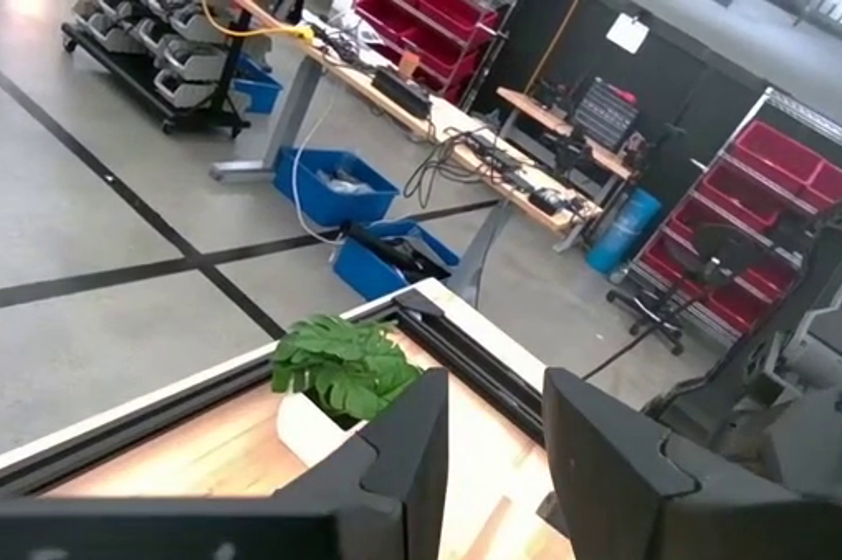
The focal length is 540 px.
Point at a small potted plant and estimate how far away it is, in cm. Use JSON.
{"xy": [339, 364], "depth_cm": 41.9}
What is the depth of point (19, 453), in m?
0.357
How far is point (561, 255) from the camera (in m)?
4.347
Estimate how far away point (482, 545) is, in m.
0.499
